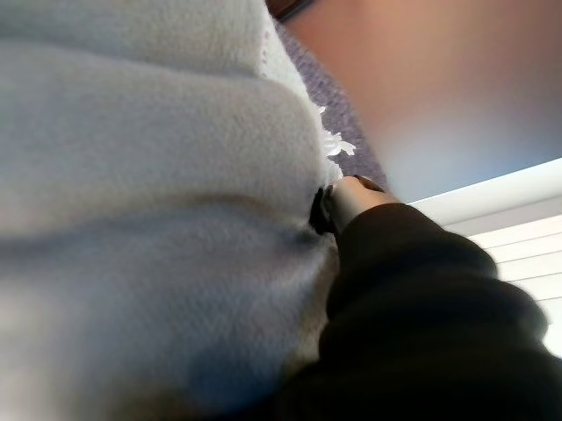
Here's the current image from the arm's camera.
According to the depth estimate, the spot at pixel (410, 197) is 65.0 centimeters from the camera.
